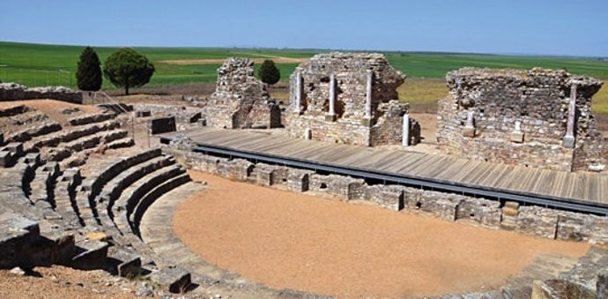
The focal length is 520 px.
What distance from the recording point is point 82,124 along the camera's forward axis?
69.1 ft

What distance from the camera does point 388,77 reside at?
21547 mm

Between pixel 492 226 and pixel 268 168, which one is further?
pixel 268 168

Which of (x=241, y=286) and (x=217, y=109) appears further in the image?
(x=217, y=109)

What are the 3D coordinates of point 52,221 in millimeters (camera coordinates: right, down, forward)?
(-4763, 1368, 9938)

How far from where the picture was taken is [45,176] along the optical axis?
46.1ft

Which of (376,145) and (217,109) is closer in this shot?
(376,145)

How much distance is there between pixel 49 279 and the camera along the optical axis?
719cm

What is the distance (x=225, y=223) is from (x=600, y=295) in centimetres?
1033

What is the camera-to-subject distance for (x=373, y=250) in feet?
42.2

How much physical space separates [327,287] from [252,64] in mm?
15994

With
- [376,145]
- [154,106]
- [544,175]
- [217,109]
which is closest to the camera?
[544,175]

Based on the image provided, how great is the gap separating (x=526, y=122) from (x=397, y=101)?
5.34 m

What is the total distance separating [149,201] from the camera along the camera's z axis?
53.5 feet

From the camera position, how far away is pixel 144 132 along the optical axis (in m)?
26.6

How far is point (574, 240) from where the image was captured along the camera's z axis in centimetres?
1392

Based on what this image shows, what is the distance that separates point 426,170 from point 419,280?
21.0 feet

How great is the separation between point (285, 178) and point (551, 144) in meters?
9.06

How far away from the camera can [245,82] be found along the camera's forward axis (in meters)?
24.9

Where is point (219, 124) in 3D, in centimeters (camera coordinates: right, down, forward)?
(-403, -118, 2514)

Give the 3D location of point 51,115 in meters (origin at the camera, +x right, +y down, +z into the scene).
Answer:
(-9.92, -1.32, 20.62)

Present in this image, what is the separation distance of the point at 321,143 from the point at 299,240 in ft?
29.3

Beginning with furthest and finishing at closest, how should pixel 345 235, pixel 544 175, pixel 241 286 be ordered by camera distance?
pixel 544 175 > pixel 345 235 > pixel 241 286
